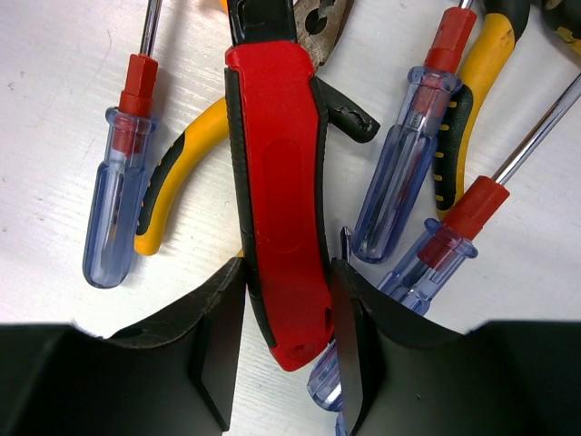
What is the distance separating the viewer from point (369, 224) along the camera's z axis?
0.499 feet

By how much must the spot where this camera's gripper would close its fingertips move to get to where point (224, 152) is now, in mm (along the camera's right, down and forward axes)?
(-27, -49, 5)

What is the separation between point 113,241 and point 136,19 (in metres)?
0.092

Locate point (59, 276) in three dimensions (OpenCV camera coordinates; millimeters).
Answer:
(-112, 30, 175)

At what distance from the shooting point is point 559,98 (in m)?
0.146

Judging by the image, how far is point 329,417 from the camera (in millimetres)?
195

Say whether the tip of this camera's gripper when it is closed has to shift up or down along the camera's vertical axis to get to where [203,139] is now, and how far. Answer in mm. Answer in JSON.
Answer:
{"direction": "up", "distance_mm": 52}

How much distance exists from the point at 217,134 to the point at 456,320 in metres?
0.144

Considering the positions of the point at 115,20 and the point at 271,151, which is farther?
the point at 115,20

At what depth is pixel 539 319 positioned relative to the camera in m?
0.175

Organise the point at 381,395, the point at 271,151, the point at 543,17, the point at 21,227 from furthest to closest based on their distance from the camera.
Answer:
1. the point at 21,227
2. the point at 543,17
3. the point at 271,151
4. the point at 381,395

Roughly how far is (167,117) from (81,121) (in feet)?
0.129

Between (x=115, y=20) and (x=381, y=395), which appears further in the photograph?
(x=115, y=20)

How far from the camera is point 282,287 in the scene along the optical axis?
0.428 ft

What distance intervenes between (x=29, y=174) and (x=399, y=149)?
163mm

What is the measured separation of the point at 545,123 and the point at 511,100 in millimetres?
18

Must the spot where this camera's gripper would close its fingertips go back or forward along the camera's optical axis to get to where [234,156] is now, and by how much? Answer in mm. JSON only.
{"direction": "back", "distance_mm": 36}

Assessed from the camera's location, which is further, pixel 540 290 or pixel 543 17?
pixel 540 290

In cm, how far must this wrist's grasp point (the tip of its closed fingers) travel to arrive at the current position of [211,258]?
4.1

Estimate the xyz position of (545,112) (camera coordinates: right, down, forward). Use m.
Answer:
(0.108, -0.044, 0.148)

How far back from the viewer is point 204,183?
159 millimetres

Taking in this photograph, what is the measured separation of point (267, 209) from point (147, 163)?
7.0 centimetres

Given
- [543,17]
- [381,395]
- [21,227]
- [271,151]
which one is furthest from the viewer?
[21,227]

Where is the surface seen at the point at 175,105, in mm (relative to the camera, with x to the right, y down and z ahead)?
(-47, -46, 149)

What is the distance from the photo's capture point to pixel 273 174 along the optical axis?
0.113 meters

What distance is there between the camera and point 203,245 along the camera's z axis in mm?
167

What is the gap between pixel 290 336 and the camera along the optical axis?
13.9 cm
